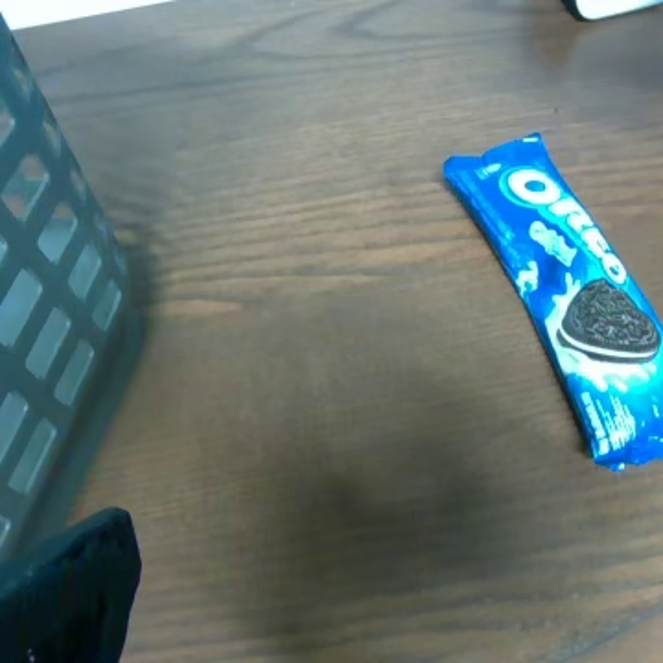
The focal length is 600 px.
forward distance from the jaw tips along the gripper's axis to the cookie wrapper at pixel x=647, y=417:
5 in
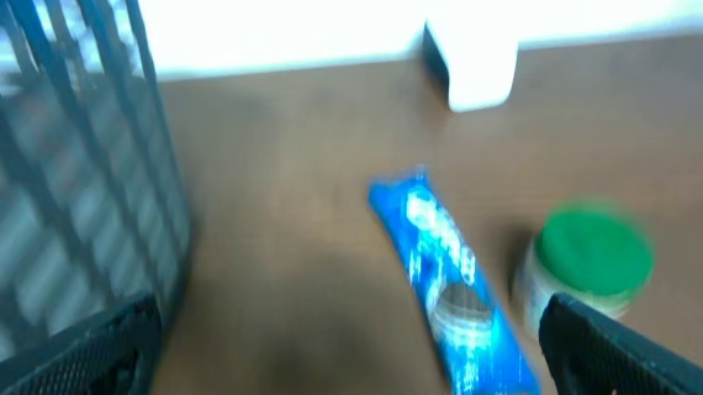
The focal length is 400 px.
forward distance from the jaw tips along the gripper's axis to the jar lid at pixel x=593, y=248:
5 in
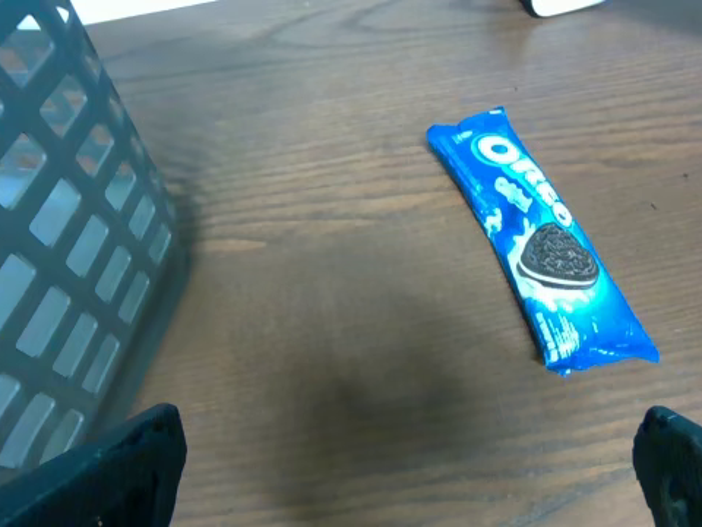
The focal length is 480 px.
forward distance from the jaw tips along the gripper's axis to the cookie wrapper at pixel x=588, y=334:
5 in
